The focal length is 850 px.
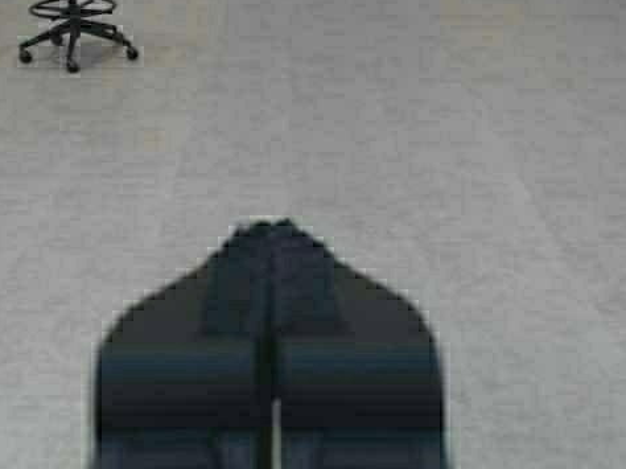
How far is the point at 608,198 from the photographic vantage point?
281.1 centimetres

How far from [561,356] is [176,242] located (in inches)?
46.26

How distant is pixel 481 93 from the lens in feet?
12.363

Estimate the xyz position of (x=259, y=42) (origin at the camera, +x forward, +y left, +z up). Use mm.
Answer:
(4542, 286, 1025)

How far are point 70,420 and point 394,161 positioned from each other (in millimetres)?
1609

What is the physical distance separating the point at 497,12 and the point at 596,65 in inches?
42.54

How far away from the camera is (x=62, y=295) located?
2.353m

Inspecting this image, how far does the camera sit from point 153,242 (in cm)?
260.7

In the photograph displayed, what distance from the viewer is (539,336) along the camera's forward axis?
213.2 centimetres

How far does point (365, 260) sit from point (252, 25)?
275.0cm

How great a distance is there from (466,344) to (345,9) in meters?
3.469

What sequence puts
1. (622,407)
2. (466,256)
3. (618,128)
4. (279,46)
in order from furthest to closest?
(279,46), (618,128), (466,256), (622,407)

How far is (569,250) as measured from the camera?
251.2 centimetres

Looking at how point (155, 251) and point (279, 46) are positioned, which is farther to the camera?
point (279, 46)

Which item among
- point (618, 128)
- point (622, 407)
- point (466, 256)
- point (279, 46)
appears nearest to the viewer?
point (622, 407)

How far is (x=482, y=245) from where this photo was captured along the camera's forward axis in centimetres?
254.6

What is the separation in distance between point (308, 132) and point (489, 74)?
1.104 metres

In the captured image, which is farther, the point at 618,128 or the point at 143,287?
the point at 618,128

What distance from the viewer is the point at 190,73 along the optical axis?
13.455 ft

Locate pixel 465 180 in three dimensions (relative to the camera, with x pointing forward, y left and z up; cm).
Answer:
(295.2, -52.4, 18.7)

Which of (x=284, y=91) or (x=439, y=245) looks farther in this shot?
(x=284, y=91)

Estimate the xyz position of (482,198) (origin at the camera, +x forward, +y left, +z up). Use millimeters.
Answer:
(2823, -557, 118)

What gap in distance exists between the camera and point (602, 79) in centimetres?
390.7
